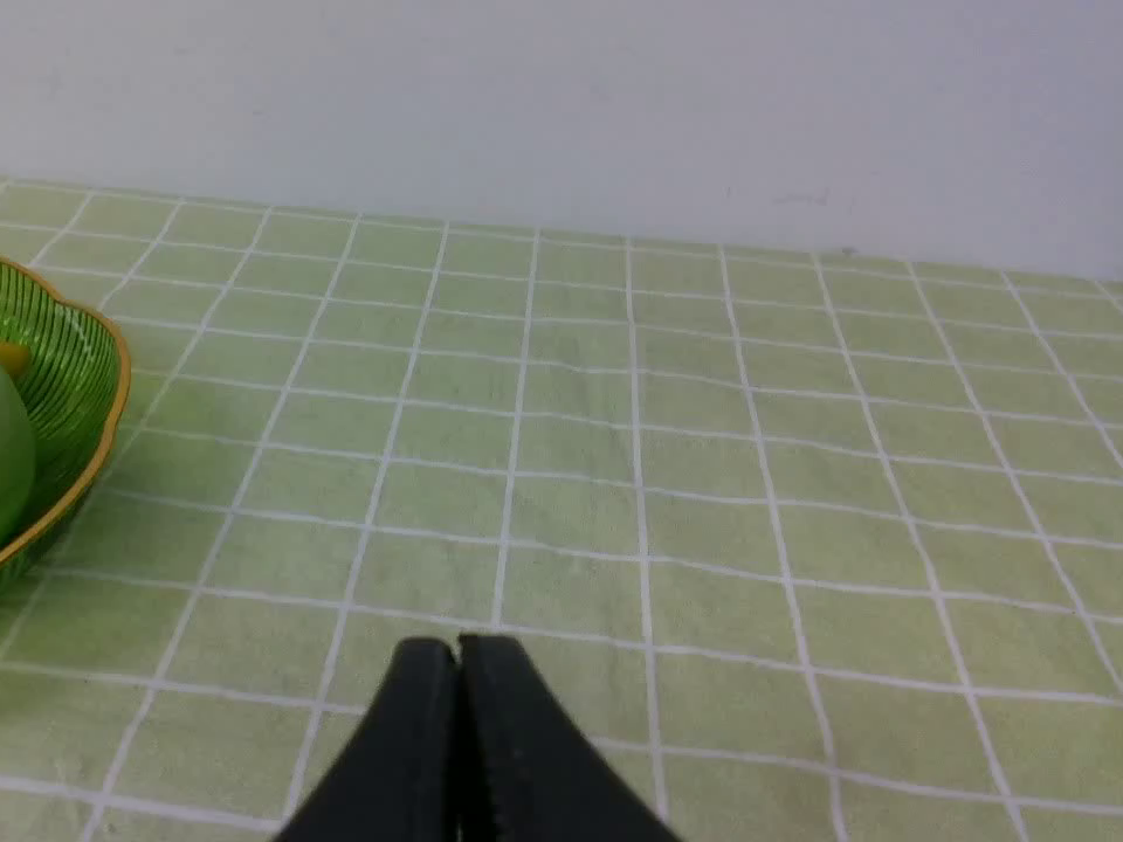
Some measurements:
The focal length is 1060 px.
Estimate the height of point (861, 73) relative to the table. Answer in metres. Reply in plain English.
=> It's 0.096 m up.
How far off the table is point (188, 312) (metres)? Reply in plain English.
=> It's 0.000 m up.
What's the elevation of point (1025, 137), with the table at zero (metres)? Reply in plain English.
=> Its height is 0.073 m.
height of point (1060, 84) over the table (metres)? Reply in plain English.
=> It's 0.100 m up.
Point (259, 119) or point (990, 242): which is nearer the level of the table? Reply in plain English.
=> It's point (990, 242).
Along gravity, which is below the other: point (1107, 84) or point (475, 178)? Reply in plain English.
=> Point (475, 178) is lower.
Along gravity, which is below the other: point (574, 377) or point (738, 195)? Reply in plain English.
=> Point (574, 377) is lower.
